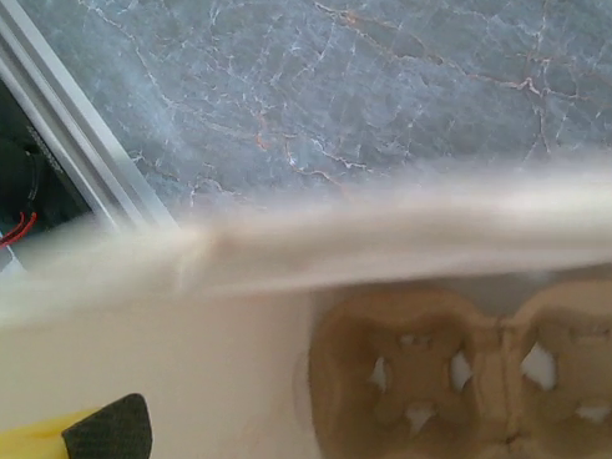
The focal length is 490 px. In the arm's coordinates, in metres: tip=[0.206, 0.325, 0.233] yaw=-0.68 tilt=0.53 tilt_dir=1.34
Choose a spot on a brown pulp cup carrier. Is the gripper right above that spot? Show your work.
Brown pulp cup carrier: at (515, 383)
Spot straight below the gripper: (456, 319)
Error right in the picture ≈ 0.031 m
Error up in the picture ≈ -0.033 m
Picture right, in the arm's axes = (cos(yaw), sin(yaw)) = (cos(-0.68), sin(-0.68)) = (0.778, -0.629)
Picture up, in the arm's axes = (-sin(yaw), cos(yaw)) = (0.629, 0.778)
Move = error right × picture right + error up × picture up = 0.031 × (0.778, -0.629) + (-0.033) × (0.629, 0.778) = (0.003, -0.045) m
Goal = tip + move = (0.206, 0.325) + (0.003, -0.045) = (0.209, 0.280) m
Length of the move = √(0.003² + (-0.045)²) = 0.045 m
Lined up (within 0.02 m)? 0.045 ≥ 0.02, so no
